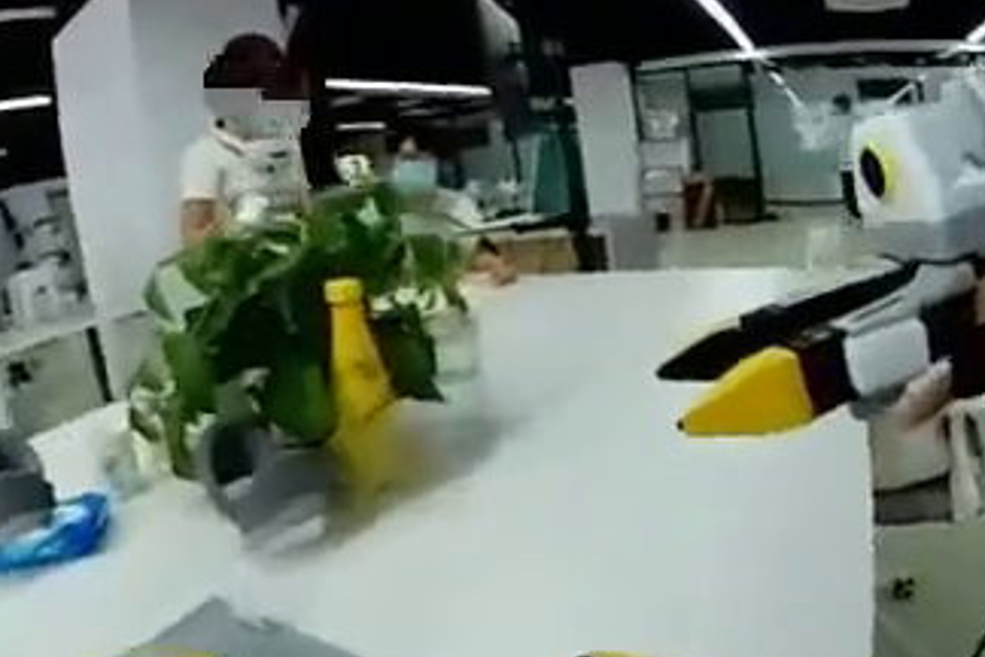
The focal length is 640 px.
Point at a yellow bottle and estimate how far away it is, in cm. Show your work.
Pixel: (363, 390)
Edge pixels: (359, 283), (368, 492)
Apparent size = √((368 - 359)² + (492 - 283)²) = 209 px
Real size ≈ 19.8 cm
Depth = focal length × real size / apparent size = 640 × 19.8 / 209 = 60.6 cm
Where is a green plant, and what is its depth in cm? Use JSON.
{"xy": [241, 311], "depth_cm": 58.7}
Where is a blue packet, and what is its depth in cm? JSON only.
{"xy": [77, 524], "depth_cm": 56.7}
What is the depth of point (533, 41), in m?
1.85
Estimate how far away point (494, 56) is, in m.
1.72
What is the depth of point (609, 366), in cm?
88.3
